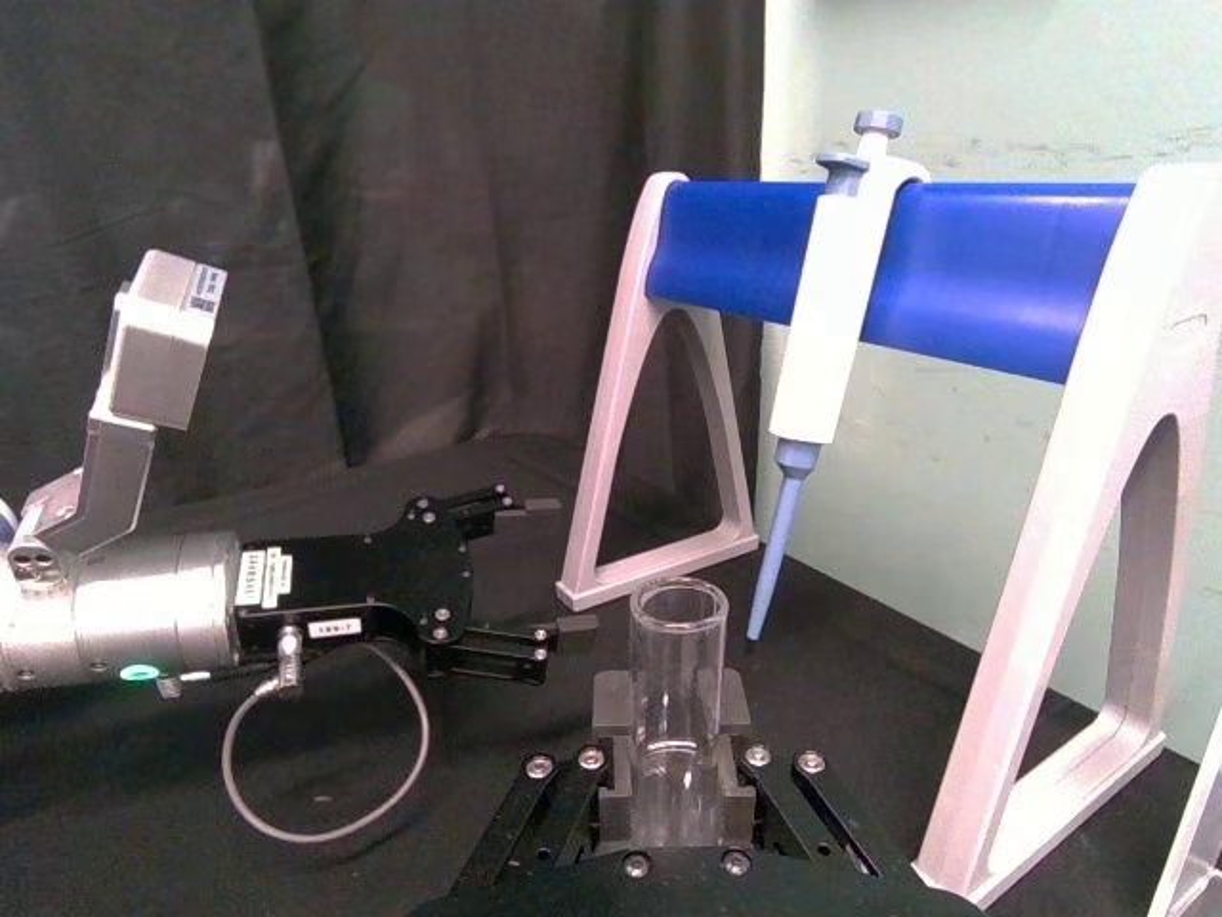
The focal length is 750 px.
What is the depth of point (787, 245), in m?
0.366
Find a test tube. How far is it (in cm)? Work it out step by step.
Pixel: (676, 650)
Opposite edges: (634, 712), (718, 712)
Size in the image = 718 − 634 = 84 px
True size ≈ 1.6 cm
Distance = focal length × true size ÷ size in the image = 750 × 1.6 ÷ 84 = 14.3 cm
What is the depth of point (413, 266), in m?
0.738
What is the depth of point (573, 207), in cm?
76.9
